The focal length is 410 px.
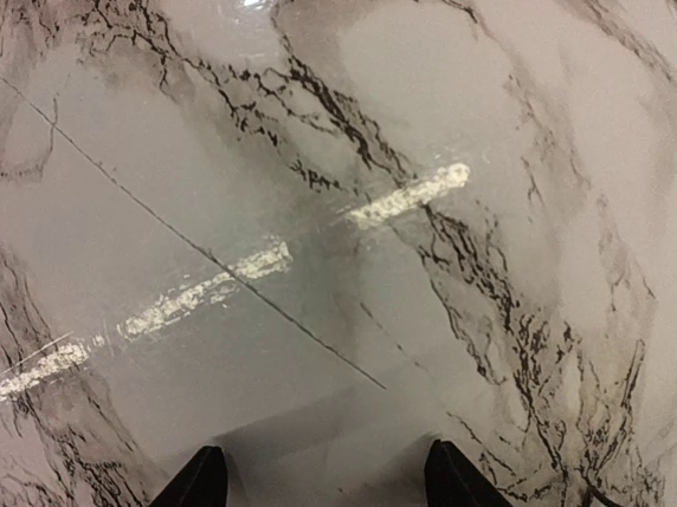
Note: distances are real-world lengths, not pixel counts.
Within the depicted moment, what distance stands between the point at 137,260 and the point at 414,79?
0.08 meters

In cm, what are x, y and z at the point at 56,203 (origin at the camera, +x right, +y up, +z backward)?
(-7.6, 1.4, -9.2)

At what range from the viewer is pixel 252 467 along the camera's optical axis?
9.3cm

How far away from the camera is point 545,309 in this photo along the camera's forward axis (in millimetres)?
96

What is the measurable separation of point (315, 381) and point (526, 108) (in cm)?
8.9

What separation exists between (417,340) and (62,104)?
0.379ft

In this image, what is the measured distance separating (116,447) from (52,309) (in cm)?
4.2

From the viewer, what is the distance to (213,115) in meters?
0.09

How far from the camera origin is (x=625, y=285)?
97 mm

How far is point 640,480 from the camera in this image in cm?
9.8

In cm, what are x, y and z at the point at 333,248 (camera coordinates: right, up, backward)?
(-0.1, 0.1, -9.4)

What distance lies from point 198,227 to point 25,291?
0.188 ft

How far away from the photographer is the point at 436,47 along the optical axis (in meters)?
0.10

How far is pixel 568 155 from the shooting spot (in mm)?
97

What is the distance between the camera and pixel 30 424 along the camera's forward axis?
91 mm

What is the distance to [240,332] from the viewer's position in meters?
0.09

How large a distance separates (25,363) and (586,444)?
0.17 m

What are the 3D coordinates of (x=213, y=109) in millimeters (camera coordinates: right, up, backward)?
(-31, 36, -94)
